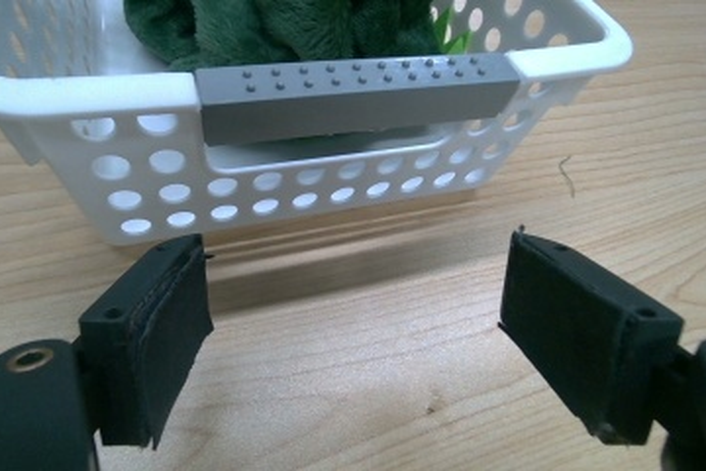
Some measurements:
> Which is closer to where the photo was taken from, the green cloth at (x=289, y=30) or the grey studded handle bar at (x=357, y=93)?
I'd say the grey studded handle bar.
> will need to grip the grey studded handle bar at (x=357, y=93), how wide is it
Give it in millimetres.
17 millimetres wide.
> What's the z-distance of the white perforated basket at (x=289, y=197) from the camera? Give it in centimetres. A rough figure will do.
14 centimetres from the camera.
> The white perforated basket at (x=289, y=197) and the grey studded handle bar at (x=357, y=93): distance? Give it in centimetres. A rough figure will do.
About 6 centimetres.
